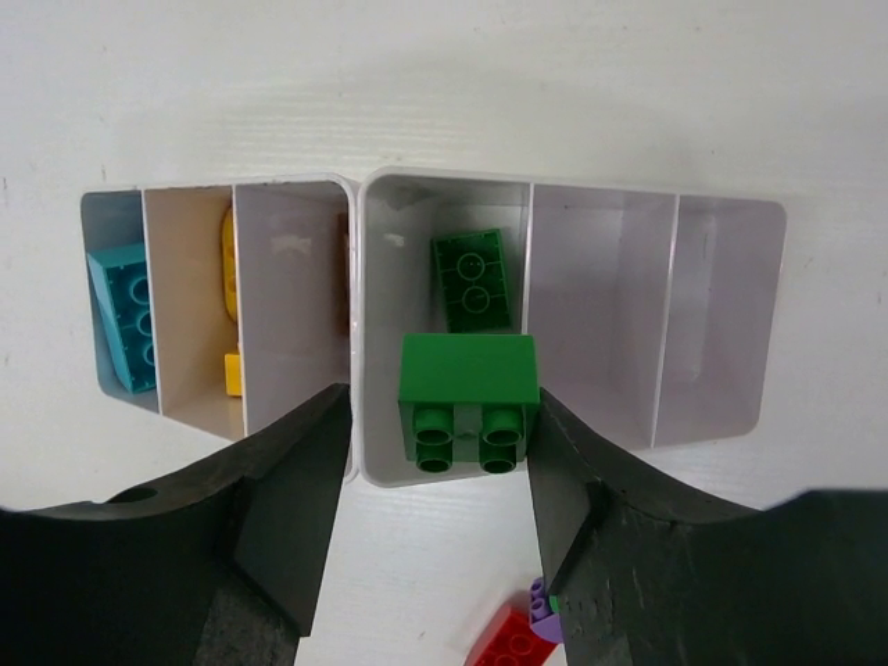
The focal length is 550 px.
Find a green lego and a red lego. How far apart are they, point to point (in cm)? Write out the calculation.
Green lego: pixel (469, 387), depth ~ 13.0 cm
Red lego: pixel (507, 644), depth ~ 30.1 cm
Gap in the image plane ~ 16.3 cm
Depth gap = 30.1 - 13.0 = 17.1 cm
Straight-line distance = sqrt(gap in the image plane**2 + depth gap**2) = sqrt(16.3**2 + 17.1**2) = 23.6 cm
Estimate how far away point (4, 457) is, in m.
0.35
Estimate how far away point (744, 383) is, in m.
0.23
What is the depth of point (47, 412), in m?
0.34
